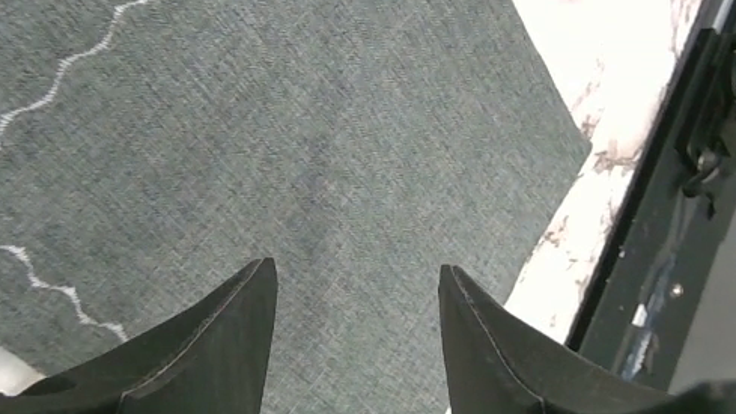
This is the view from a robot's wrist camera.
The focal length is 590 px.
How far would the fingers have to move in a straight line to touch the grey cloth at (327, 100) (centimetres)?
11.1cm.
